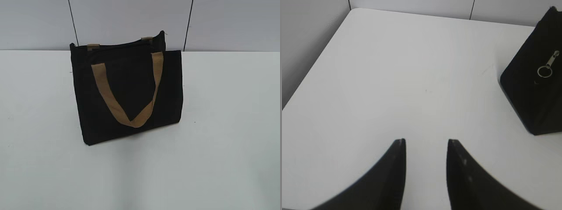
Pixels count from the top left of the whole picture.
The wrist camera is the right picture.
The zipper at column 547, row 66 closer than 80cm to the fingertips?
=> Yep.
